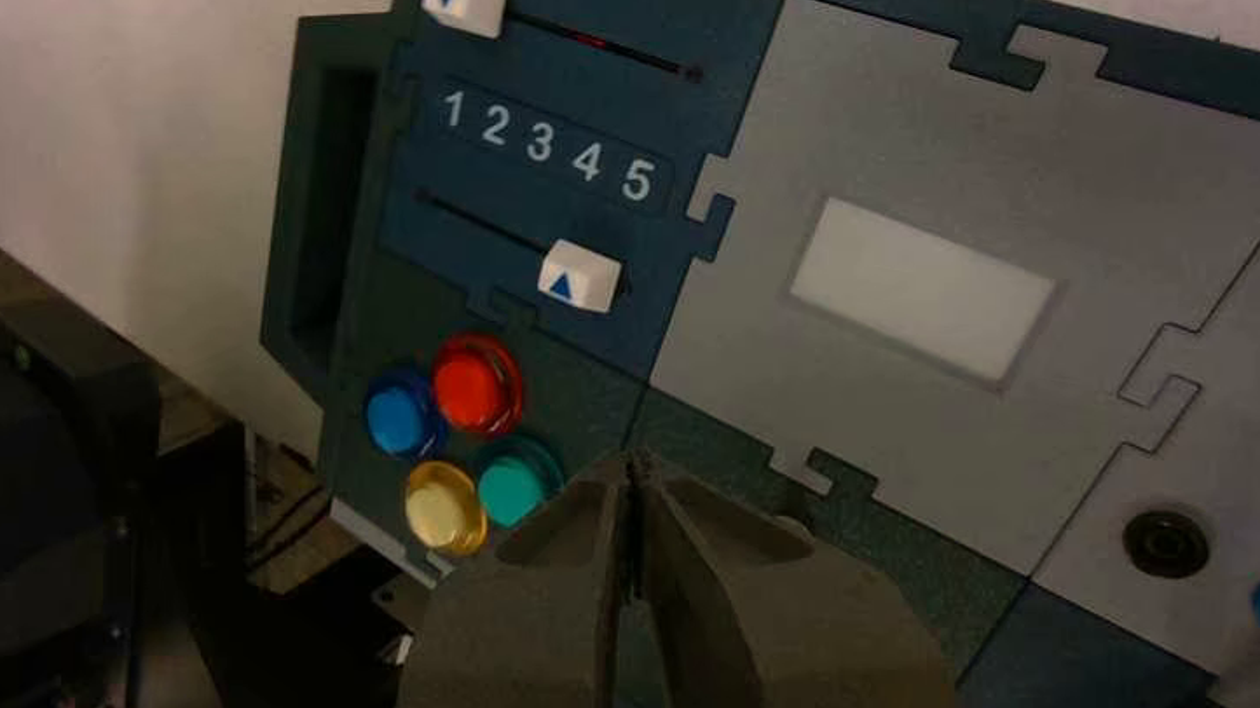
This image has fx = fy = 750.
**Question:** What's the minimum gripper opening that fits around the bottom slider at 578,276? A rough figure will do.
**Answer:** Around 2 cm.

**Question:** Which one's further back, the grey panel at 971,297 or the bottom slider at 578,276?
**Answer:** The bottom slider.

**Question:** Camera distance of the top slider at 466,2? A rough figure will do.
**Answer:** Around 18 cm.

